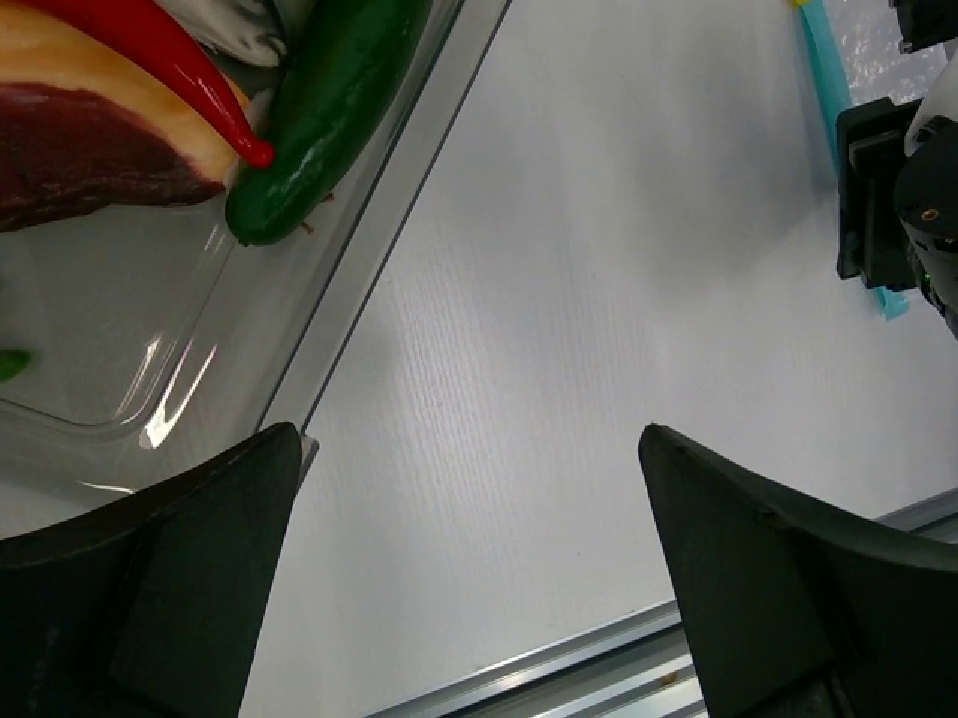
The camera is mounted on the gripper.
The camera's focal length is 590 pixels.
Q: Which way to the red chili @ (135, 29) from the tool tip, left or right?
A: I'd say left.
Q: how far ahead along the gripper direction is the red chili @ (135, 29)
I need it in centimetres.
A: Still 13.4 centimeters.
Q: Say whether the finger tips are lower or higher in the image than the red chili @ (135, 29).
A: In the image, the finger tips appear lower than the red chili @ (135, 29).
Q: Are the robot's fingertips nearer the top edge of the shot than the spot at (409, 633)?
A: Yes.
